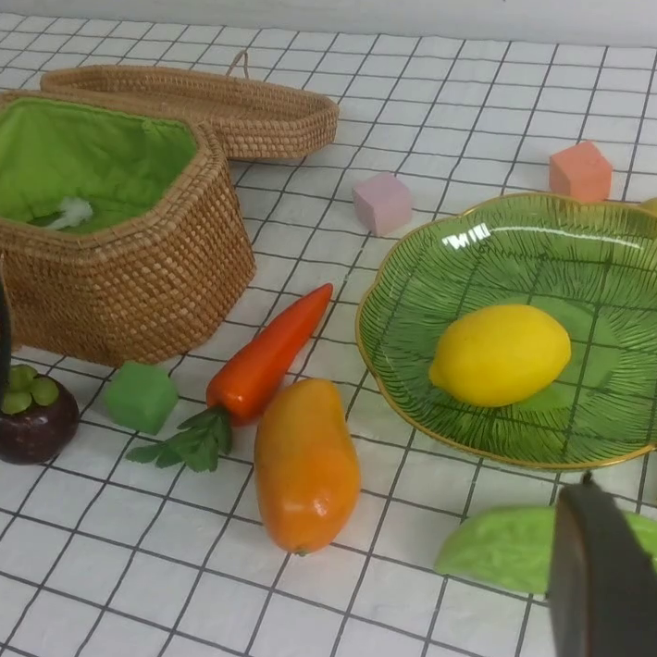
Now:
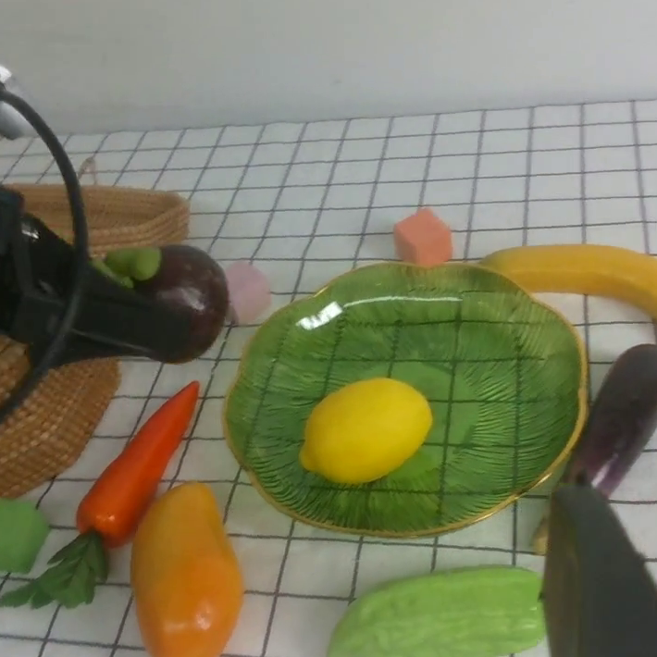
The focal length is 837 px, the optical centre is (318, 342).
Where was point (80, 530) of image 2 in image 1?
[209, 404]
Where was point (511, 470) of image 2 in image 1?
[647, 422]
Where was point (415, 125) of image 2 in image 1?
[581, 55]
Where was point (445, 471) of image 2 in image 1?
[575, 411]
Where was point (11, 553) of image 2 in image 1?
[144, 413]
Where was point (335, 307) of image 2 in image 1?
[480, 231]
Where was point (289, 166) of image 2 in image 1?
[442, 82]
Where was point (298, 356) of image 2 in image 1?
[435, 275]
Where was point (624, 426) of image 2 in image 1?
out of view
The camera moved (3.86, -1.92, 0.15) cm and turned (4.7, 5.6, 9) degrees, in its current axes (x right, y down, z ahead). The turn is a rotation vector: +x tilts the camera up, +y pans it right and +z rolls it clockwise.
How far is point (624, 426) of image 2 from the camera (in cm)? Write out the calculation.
In image 1: out of view, so can't triangulate
Depth by eye ≈ 53.3 cm
